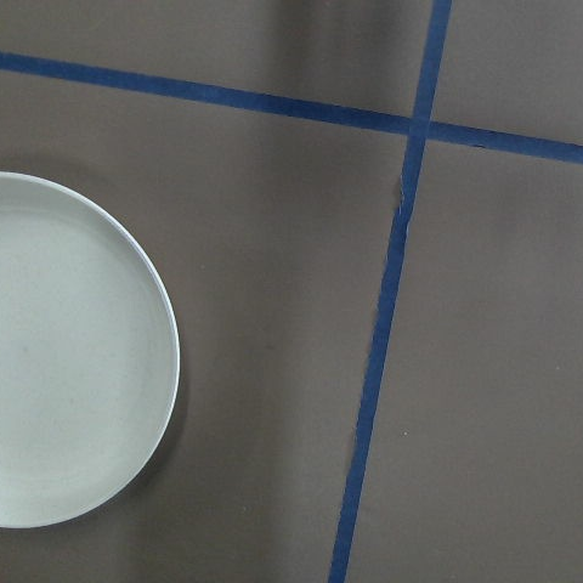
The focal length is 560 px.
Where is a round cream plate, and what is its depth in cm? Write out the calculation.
Location: (67, 343)
Endpoints: (65, 188), (65, 519)
Apparent size = 519 - 188 = 331 px
Real size: about 18.8 cm
Depth = focal length * real size / apparent size = 560 * 18.8 / 331 = 31.8 cm
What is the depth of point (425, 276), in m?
0.318
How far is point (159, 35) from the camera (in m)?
0.312
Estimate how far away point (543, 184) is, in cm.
30.9
